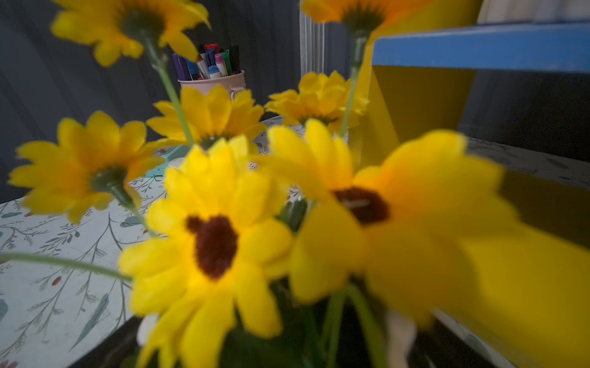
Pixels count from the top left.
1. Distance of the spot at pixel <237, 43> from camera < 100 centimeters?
yes
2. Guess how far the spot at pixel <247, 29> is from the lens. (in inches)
It's about 18.0 inches away.
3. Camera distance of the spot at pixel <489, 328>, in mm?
It's roughly 124 millimeters from the lens.
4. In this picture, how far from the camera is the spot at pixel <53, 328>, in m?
Somewhere near 0.143 meters.
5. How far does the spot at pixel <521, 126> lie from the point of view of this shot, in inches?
About 13.0 inches.
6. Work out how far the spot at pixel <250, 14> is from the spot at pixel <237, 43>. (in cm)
Somewhere around 6.2 centimeters.
